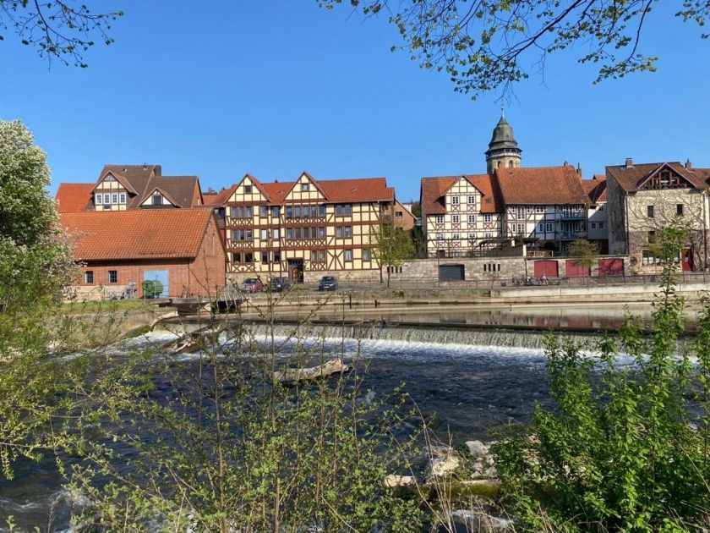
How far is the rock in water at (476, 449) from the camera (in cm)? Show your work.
Edges: (466, 448), (488, 448)
Real size ≈ 33.7 cm
Size in the image = 488 − 466 = 22 px
Focal length ≈ 510 px
Distance from the camera = focal length × real size ÷ size in the image = 510 × 33.7 ÷ 22 = 781.2 cm
